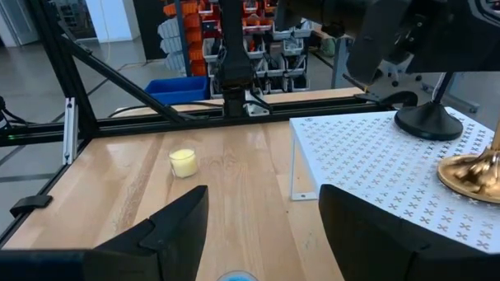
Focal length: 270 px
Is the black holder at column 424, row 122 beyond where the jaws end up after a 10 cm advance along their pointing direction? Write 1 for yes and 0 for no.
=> 1
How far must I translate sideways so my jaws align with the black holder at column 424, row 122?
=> About 19.6 cm to the right, I think.
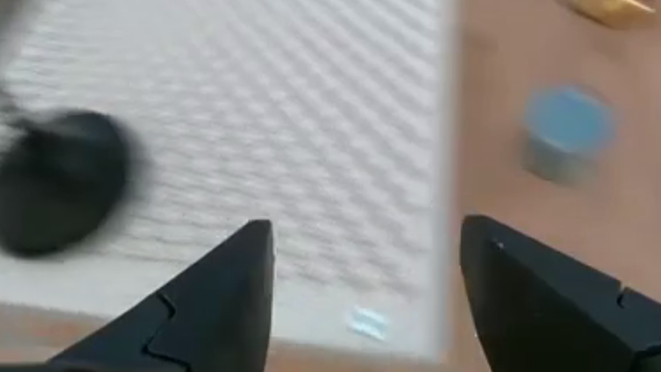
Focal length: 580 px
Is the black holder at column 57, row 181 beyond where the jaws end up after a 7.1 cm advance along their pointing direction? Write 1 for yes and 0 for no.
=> 1
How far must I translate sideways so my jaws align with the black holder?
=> About 10.7 cm to the left, I think.
